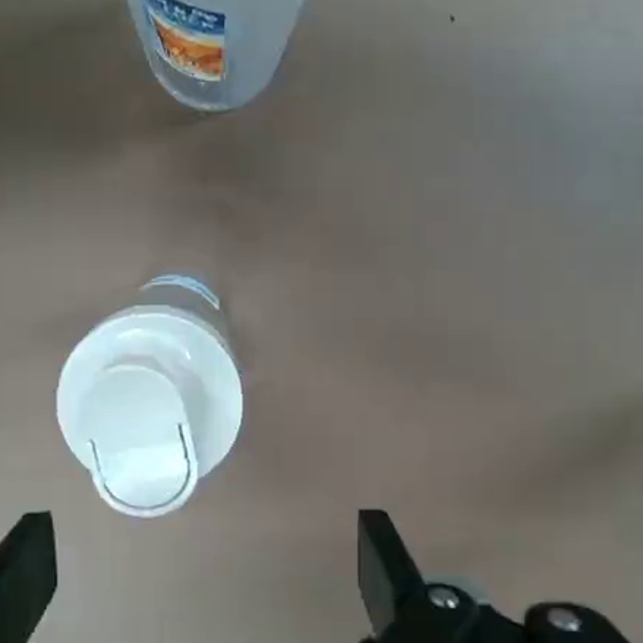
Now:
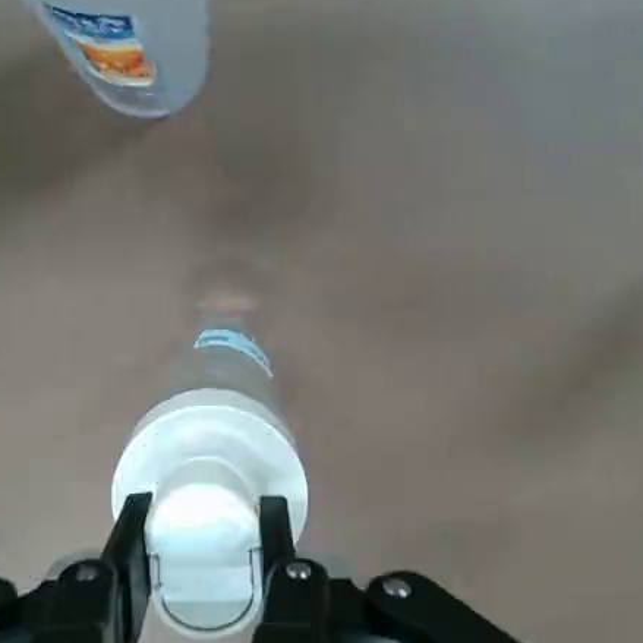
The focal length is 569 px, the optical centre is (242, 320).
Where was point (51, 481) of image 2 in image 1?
[10, 456]
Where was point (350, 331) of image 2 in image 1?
[349, 375]
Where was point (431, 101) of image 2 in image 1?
[486, 165]
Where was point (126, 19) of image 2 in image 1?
[221, 17]
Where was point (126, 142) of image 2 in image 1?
[170, 129]
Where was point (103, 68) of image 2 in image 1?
[173, 53]
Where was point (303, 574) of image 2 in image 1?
on the gripper
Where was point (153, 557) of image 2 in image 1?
moved
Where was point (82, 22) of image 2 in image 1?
[173, 8]
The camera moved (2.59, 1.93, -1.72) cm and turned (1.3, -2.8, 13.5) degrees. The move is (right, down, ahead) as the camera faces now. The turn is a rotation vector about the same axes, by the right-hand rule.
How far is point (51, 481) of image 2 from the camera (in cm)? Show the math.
Match in image 1: (10, 456)
Lens distortion: small
Without the rotation = (10, 456) rotated by (-1.3, 2.8, -13.5) degrees = (79, 514)
Shift in y = 514 - 481 = 33 px
Pixels from centre = 514 - 320 = 194 px
Depth = (focal length × move down - pixels from centre × move ahead) / shift = (569 × 1.93 - 194 × (-1.72)) / 33 = (1098.17 - (-333.68)) / 33 = 1431.85 / 33 = 43.4 cm
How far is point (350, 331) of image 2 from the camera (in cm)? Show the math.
Match in image 1: (349, 375)
Lens distortion: small
Without the rotation = (349, 375) rotated by (-1.3, 2.8, -13.5) degrees = (390, 358)
Shift in x = 390 - 350 = 40 px
Pixels from centre = 390 - 242 = 148 px
Depth = (focal length × move right - pixels from centre × move ahead) / shift = (569 × 2.59 - 148 × (-1.72)) / 40 = (1473.71 - (-254.56)) / 40 = 1728.27 / 40 = 43.2 cm
